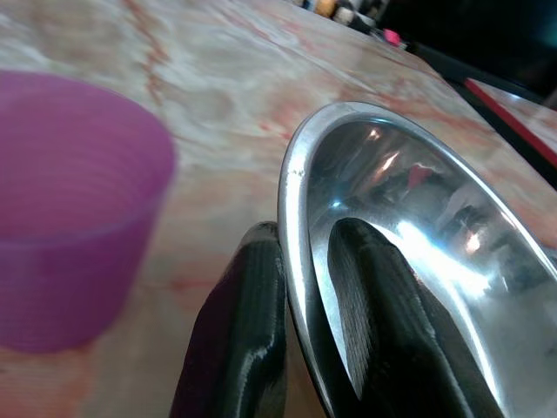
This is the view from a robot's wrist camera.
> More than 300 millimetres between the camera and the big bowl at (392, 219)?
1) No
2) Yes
1
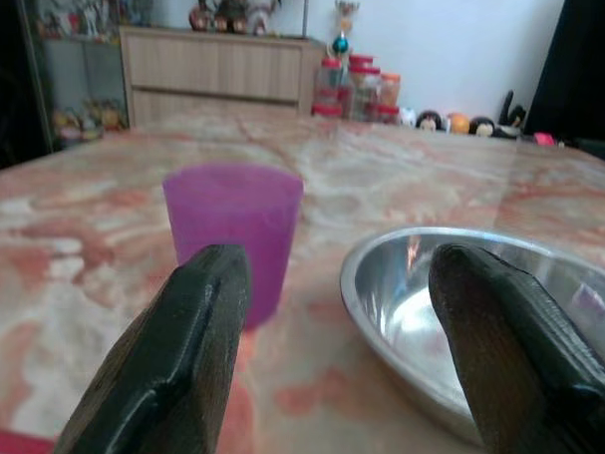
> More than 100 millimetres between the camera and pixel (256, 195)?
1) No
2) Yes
2
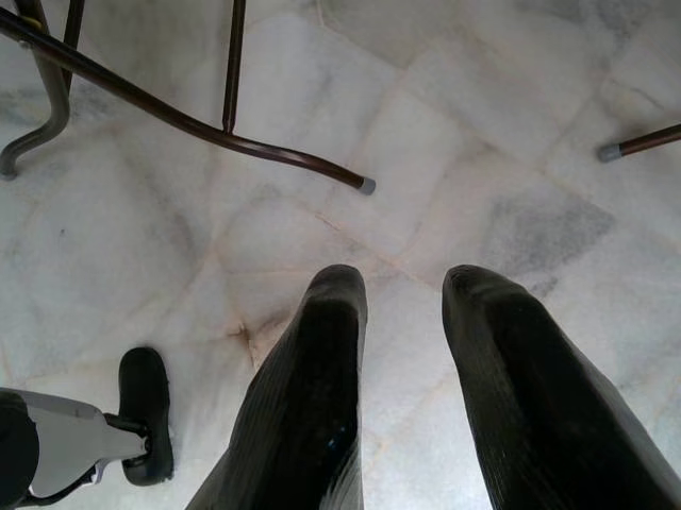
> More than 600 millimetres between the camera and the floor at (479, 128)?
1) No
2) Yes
2
